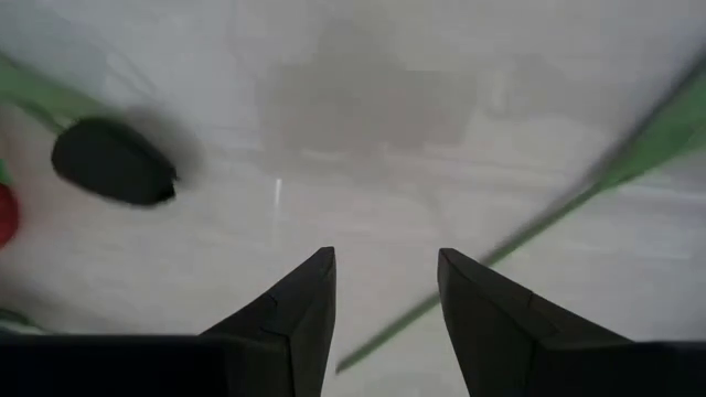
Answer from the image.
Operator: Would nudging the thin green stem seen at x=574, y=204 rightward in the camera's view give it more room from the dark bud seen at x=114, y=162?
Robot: yes
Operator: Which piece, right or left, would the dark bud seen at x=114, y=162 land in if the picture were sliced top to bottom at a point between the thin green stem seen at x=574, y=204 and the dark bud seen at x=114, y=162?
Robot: left
